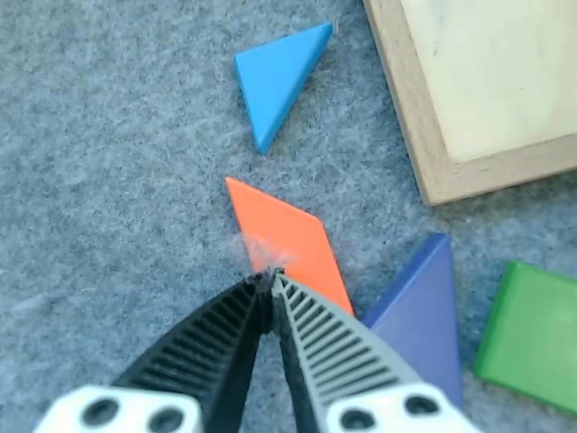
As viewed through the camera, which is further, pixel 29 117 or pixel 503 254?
pixel 29 117

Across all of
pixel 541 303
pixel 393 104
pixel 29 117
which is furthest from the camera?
pixel 29 117

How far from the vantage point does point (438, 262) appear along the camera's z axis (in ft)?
0.395

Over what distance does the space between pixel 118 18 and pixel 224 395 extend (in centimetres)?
14.2

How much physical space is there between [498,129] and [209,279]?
10.5 centimetres

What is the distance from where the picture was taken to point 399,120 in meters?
0.130

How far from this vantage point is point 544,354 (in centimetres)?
11.3

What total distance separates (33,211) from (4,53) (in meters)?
0.066

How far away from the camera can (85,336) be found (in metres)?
0.145

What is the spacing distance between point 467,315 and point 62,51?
0.568 feet

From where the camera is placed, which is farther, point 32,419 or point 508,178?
point 32,419

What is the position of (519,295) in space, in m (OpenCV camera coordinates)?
(0.065, 0.022, 0.115)

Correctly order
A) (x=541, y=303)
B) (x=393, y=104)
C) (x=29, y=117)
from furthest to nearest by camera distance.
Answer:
(x=29, y=117)
(x=393, y=104)
(x=541, y=303)

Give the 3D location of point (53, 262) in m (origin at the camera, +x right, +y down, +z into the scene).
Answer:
(-0.086, 0.017, 0.150)

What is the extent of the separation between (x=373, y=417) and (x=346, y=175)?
0.265 feet

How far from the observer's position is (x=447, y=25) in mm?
133

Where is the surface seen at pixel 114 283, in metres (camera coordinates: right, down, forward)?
(-0.062, 0.024, 0.145)

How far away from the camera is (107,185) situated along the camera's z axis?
14.9 cm

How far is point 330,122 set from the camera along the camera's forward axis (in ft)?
0.454

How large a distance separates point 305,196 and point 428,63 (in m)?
0.059

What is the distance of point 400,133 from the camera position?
135 mm

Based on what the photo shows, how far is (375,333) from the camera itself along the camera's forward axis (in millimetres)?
114
